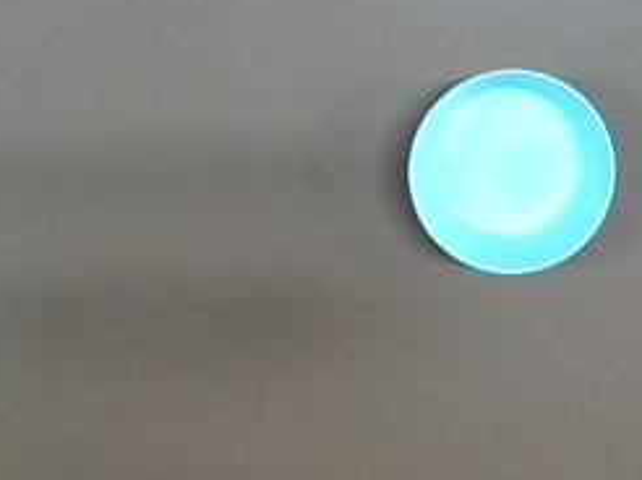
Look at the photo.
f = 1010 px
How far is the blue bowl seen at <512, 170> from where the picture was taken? 0.623m
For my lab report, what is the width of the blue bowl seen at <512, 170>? 0.124m
